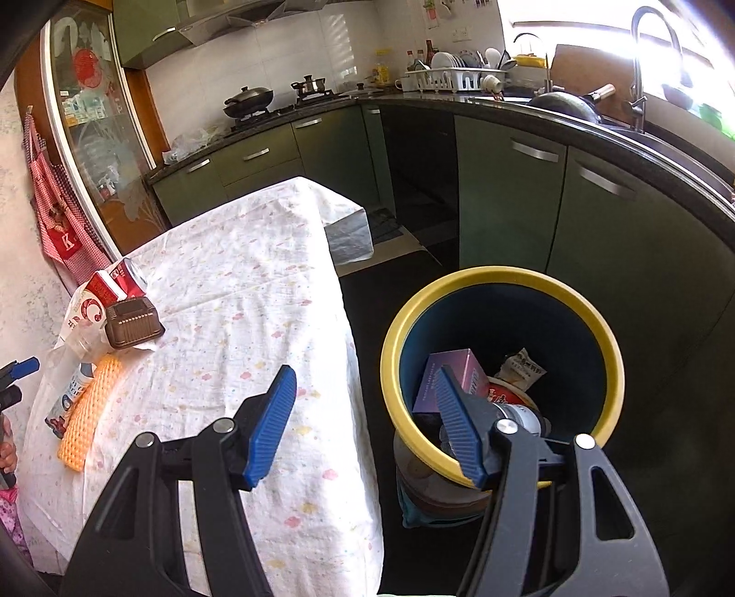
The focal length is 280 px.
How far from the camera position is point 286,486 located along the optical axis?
0.13 metres

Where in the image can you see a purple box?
[457,368]

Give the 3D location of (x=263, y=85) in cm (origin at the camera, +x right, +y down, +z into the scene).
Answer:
(-68.9, -147.2, 141.6)

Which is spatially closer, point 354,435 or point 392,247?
point 354,435

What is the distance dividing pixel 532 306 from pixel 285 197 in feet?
1.21

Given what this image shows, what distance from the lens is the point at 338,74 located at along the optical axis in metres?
1.52

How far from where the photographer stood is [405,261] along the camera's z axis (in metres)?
1.36

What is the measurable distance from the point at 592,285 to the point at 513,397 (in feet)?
1.15

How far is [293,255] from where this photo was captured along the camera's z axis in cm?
29.9

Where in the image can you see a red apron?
(60,220)

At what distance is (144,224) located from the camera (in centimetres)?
108.4

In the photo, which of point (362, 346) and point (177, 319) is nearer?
point (177, 319)

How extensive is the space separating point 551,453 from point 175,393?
0.26 metres

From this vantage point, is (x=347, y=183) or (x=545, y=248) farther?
(x=347, y=183)

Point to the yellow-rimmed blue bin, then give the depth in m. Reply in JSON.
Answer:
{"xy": [501, 279], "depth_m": 0.287}

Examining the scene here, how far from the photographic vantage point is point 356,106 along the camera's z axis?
4.231 ft

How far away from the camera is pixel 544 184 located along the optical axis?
1.568 feet

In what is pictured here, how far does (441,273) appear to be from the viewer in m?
1.24

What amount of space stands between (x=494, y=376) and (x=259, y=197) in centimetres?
44.7

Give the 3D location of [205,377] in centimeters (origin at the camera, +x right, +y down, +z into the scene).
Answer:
(-13.2, 6.3, 20.0)
